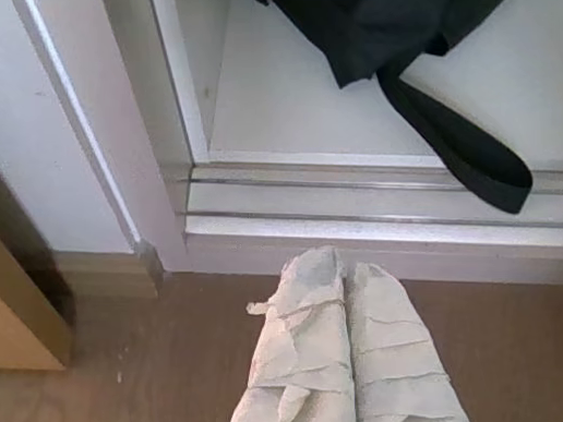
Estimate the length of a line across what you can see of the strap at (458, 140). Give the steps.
True span ≈ 21.1 cm
Endpoints: (381, 70), (524, 201)
Span in the image = √((524 - 381)² + (201 - 70)²) = 194 px
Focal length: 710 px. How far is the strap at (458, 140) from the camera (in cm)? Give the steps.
Distance from the camera = focal length · true span / span in the image = 710 · 21.1 / 194 = 77.2 cm
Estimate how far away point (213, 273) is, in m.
0.799
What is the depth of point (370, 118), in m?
0.772
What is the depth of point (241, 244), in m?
0.762
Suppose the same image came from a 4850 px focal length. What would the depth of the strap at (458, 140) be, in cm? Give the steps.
Distance from the camera = focal length · true span / span in the image = 4850 · 21.1 / 194 = 527.5 cm
